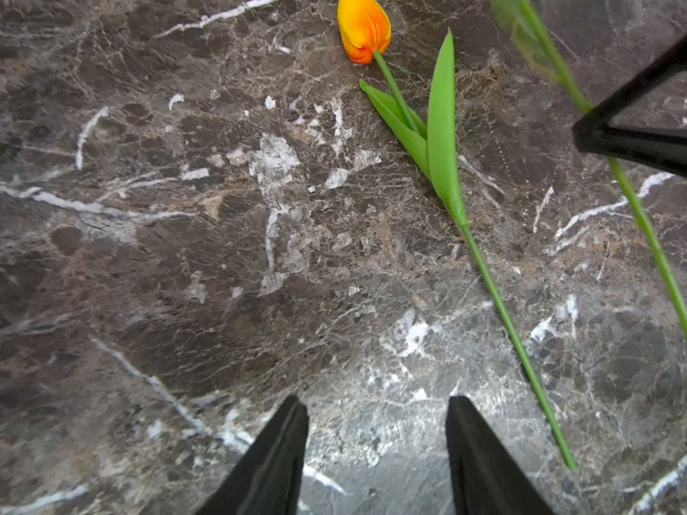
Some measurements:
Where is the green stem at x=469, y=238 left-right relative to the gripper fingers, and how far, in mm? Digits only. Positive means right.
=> 65
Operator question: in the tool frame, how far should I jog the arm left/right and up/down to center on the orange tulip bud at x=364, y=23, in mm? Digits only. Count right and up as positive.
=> [-9, 113]
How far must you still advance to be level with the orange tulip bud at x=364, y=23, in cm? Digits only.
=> 19.0
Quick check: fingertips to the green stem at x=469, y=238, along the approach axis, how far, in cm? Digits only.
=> 13.4
